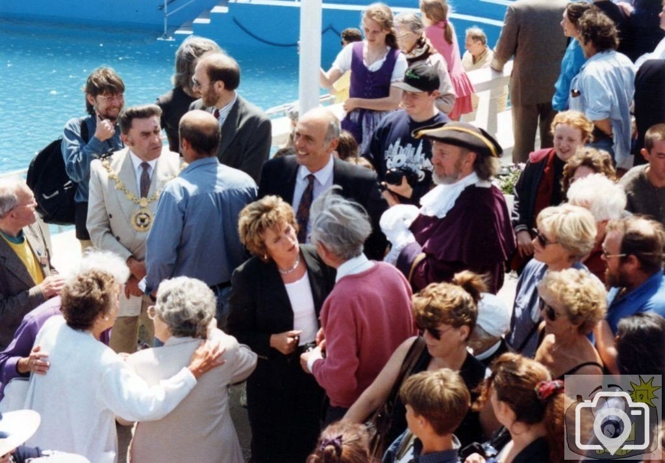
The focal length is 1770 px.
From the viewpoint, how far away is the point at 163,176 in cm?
930

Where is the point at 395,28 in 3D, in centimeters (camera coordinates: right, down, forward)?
(43, -136, 1190)

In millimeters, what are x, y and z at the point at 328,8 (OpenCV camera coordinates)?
(-99, -6201, 49281)

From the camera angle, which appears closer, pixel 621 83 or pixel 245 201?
pixel 245 201

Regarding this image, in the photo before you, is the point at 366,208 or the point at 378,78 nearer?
the point at 366,208

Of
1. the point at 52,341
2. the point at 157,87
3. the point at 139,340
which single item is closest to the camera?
the point at 52,341

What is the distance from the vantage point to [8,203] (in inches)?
320

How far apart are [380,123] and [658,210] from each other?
1.82 meters

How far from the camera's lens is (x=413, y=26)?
12.4m

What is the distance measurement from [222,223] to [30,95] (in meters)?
33.5

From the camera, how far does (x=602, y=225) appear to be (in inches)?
320

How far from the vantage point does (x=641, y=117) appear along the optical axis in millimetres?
11211

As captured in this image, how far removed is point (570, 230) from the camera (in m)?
7.30

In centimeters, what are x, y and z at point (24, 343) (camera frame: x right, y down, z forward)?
(-126, 46, 722)

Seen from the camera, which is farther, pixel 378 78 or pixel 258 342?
pixel 378 78

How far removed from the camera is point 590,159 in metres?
8.88

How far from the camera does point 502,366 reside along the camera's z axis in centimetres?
586

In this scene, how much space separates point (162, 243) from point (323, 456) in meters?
2.91

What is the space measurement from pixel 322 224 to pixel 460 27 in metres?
39.9

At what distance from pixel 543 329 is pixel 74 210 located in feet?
12.1

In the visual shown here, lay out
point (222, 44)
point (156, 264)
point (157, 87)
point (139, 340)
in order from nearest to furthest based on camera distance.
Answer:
point (156, 264) → point (139, 340) → point (157, 87) → point (222, 44)

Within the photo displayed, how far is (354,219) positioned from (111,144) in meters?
3.26

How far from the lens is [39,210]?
9992 mm
